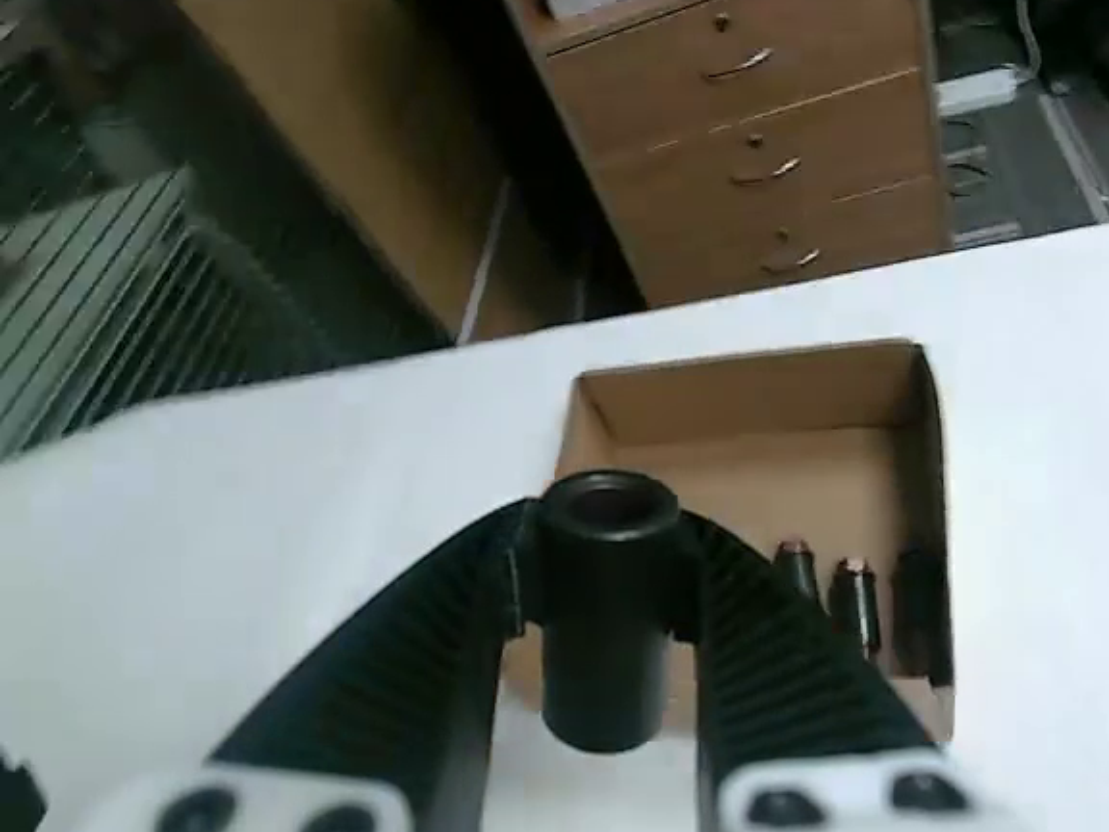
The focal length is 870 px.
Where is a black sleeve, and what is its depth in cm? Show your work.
Location: (607, 613)
Edge pixels: (613, 470), (613, 752)
Apparent span = 752 - 470 = 282 px
True span ≈ 4.6 cm
Depth = focal length × true span / apparent span = 870 × 4.6 / 282 = 14.2 cm
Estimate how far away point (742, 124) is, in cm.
135.5
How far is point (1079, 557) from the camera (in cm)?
39.3
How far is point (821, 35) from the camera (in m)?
1.256
